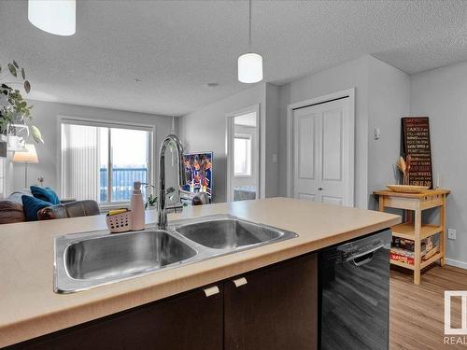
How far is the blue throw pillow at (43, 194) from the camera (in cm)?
299.8
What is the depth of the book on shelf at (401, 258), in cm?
265.8
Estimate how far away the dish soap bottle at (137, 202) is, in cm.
104.0
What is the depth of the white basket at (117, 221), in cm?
100.7
